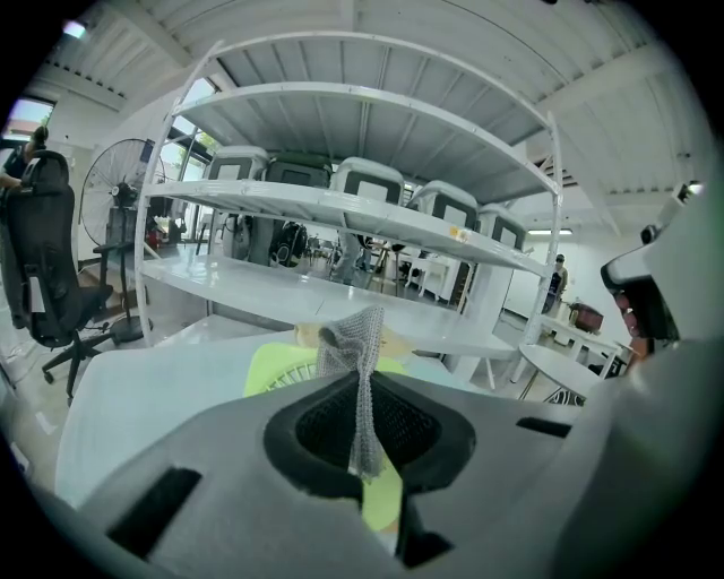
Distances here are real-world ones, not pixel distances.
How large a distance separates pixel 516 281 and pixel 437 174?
4.761m

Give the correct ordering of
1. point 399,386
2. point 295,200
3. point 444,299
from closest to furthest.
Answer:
1. point 399,386
2. point 295,200
3. point 444,299

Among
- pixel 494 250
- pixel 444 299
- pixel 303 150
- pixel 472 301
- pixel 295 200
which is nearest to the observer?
pixel 295 200

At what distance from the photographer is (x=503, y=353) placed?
2.104 feet

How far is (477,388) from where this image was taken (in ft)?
0.984

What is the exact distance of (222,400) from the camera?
0.163m

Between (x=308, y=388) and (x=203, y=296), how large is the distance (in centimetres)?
71.9

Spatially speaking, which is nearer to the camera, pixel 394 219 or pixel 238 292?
pixel 394 219

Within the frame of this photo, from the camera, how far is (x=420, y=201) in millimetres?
656

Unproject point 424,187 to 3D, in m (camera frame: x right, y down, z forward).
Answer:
(0.281, -0.453, 0.675)

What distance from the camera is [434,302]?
3393 mm

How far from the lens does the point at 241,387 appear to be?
195 mm

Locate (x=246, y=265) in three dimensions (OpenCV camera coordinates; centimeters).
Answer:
(-77.2, -15.0, 100.1)

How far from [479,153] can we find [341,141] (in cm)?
69.4

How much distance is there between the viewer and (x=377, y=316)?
0.377 ft

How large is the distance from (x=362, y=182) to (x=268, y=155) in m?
0.472

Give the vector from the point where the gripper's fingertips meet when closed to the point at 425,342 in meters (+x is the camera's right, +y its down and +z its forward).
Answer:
(0.230, 0.150, 0.487)

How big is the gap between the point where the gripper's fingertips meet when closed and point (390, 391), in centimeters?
2.9

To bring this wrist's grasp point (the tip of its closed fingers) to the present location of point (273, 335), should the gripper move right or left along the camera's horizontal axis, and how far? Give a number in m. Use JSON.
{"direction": "left", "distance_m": 0.204}

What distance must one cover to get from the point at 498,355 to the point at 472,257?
54.7 centimetres

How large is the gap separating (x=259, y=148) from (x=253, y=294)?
0.663 meters

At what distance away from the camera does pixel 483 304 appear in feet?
3.494

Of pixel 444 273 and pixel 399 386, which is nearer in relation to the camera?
pixel 399 386

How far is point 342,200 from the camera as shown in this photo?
0.467 m

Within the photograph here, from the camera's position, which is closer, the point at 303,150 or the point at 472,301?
the point at 303,150

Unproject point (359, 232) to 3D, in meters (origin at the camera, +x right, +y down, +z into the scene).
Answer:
(-0.019, -0.348, 1.037)

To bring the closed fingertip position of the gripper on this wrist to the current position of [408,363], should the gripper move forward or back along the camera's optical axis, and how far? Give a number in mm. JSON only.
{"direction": "forward", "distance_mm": 251}
